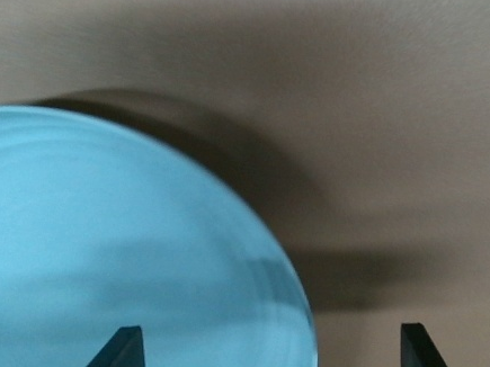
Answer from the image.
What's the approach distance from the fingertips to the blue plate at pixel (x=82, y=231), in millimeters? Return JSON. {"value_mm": 26}
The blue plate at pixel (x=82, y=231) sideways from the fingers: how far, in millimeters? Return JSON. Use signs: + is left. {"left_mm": 83}
